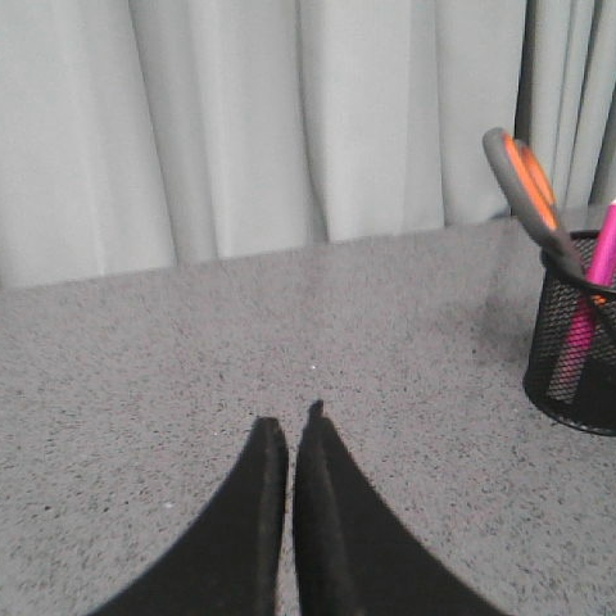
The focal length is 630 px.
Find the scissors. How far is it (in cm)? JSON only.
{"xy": [516, 167], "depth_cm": 34.9}
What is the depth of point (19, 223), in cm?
56.6
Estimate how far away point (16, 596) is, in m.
0.290
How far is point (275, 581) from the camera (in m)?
0.067
